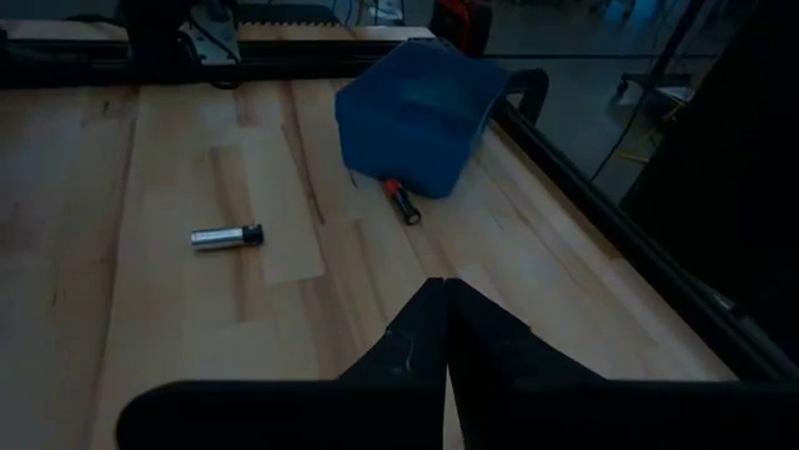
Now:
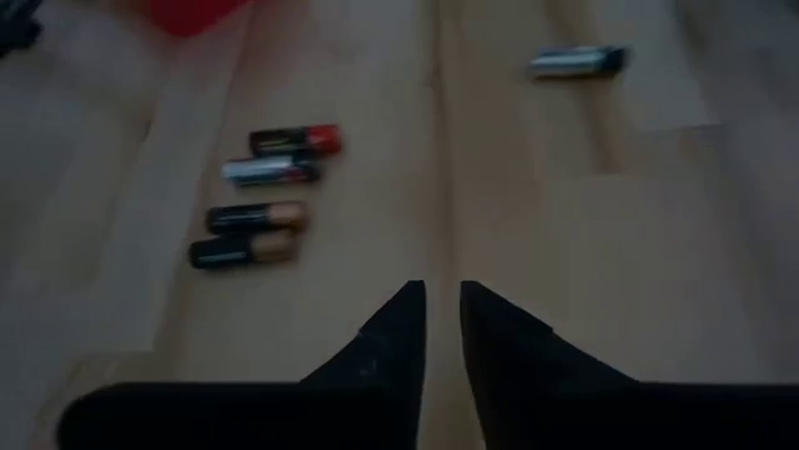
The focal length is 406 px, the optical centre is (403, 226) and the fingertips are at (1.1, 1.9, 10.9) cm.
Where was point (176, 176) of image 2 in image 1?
out of view
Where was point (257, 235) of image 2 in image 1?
out of view
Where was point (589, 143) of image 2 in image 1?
[233, 298]
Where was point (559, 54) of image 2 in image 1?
[215, 230]
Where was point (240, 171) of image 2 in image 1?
out of view
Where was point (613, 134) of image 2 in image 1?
[252, 289]
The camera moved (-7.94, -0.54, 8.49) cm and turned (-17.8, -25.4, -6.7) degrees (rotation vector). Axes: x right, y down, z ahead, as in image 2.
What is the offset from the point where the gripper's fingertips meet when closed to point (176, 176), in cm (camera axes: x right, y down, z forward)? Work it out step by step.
Same point in image 1: out of view, so can't triangulate
Estimated depth ≈ 23.0 cm
Right of the camera ≈ -13.0 cm
Down from the camera ≈ -2.9 cm
From the fingertips = (right, down, depth) - fingertips = (-13.0, -2.9, 23.0) - (1.1, 1.9, 10.9) = (-14.1, -4.8, 12.1) cm
Would closing now pinch that exact spot? no
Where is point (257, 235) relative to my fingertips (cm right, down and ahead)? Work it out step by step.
Same point in image 1: out of view, so can't triangulate
Estimated depth ≈ 19.1 cm
Right of the camera = (x - centre x) × depth / focal length = (257 - 403) × 19.1 / 406 = -6.9 cm
Down from the camera = (y - centre y) × depth / focal length = (235 - 226) × 19.1 / 406 = 0.4 cm
From the fingertips = (right, down, depth) - fingertips = (-6.9, 0.4, 19.1) - (1.1, 1.9, 10.9) = (-8.0, -1.5, 8.2) cm
Would closing now pinch that exact spot? no
